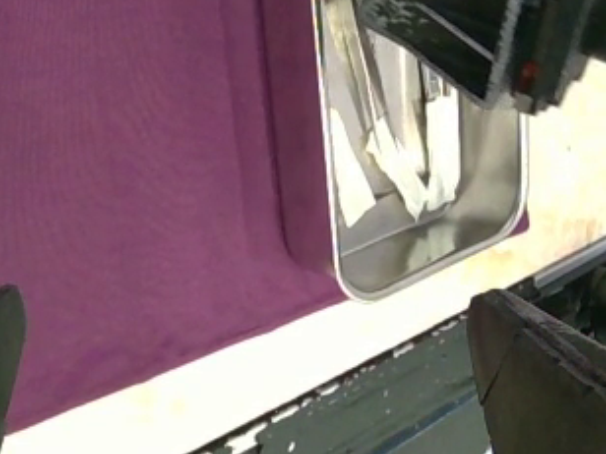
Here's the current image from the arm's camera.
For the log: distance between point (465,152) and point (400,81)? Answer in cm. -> 7.3 centimeters.
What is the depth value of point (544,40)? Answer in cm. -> 28.6 centimeters.
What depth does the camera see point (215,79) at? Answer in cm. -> 35.4 centimeters.
